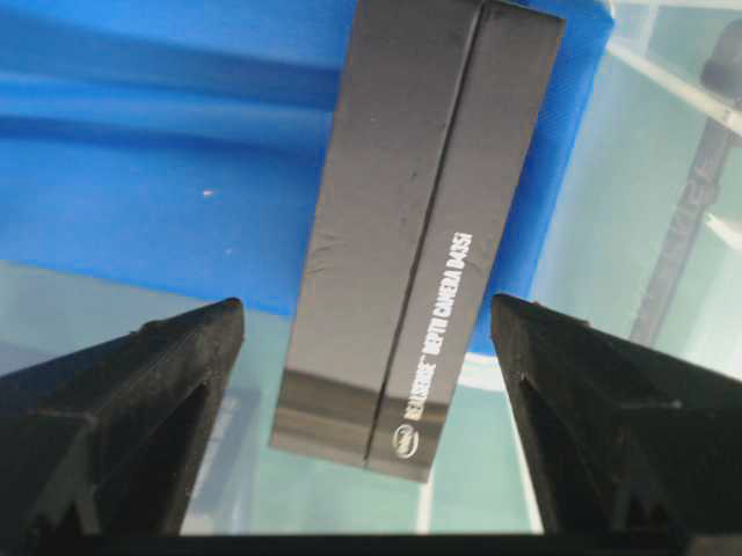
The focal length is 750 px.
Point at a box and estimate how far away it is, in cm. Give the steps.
Position in the image: (446, 75)
Endpoints: (316, 208), (495, 249)
Size in pixels = √((495 − 316)² + (249 − 208)²) = 184 px
Real size ≈ 5.0 cm
Distance from the camera = focal length × real size / size in pixels = 750 × 5.0 / 184 = 20.4 cm
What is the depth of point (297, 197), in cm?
30.2
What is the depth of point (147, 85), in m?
0.291
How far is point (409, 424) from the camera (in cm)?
22.9
